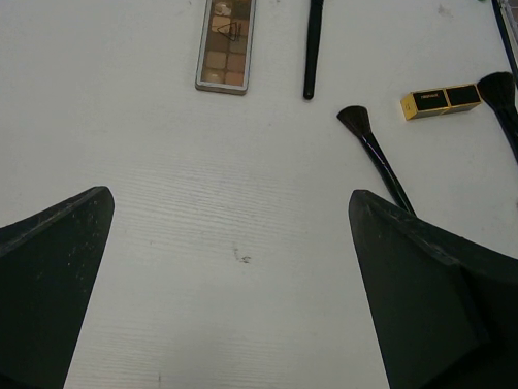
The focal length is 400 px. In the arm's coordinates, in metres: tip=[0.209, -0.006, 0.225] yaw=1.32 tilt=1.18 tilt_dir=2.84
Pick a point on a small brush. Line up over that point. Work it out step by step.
Small brush: pixel (354, 117)
Spot straight below the gripper: (212, 242)
Offset right in the image ≈ 0.135 m
Offset up in the image ≈ 0.120 m
Image right, in the arm's axes = (cos(yaw), sin(yaw)) = (cos(1.32), sin(1.32)) = (0.248, 0.969)
Image up, in the arm's axes = (-sin(yaw), cos(yaw)) = (-0.969, 0.248)
Move = offset right · image right + offset up · image up = 0.135 · (0.248, 0.969) + 0.120 · (-0.969, 0.248) = (-0.083, 0.161) m
Target = tip + move = (0.209, -0.006) + (-0.083, 0.161) = (0.126, 0.155) m
Distance to move = √((-0.083)² + 0.161²) = 0.181 m
Lined up before the move (within 0.02 m)? 0.181 ≥ 0.02, so no
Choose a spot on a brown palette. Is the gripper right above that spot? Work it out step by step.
Brown palette: pixel (223, 68)
Spot straight below the gripper: (212, 242)
Offset right in the image ≈ 0.007 m
Offset up in the image ≈ 0.167 m
Image right, in the arm's axes = (cos(yaw), sin(yaw)) = (cos(1.32), sin(1.32)) = (0.248, 0.969)
Image up, in the arm's axes = (-sin(yaw), cos(yaw)) = (-0.969, 0.248)
Move = offset right · image right + offset up · image up = 0.007 · (0.248, 0.969) + 0.167 · (-0.969, 0.248) = (-0.160, 0.048) m
Target = tip + move = (0.209, -0.006) + (-0.160, 0.048) = (0.049, 0.042) m
Distance to move = √((-0.160)² + 0.048²) = 0.167 m
Lined up (within 0.02 m)? 0.167 ≥ 0.02, so no
